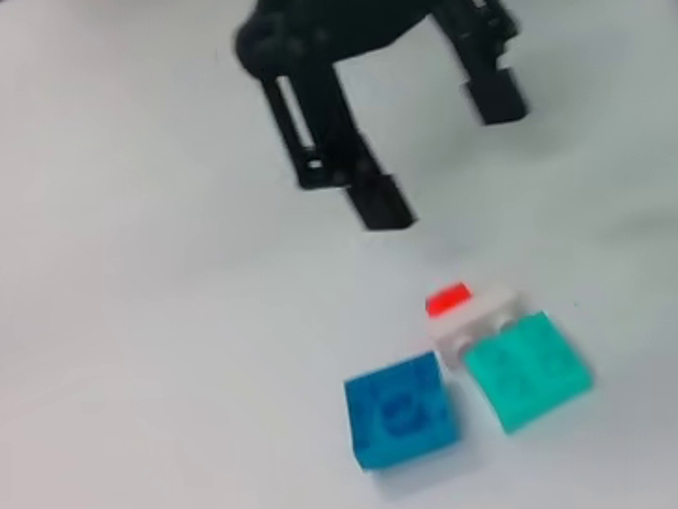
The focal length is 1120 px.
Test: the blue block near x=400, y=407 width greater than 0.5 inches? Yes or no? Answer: yes
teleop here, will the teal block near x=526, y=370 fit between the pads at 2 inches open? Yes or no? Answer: yes
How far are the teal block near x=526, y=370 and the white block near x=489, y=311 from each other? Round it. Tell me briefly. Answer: roughly 1 inch
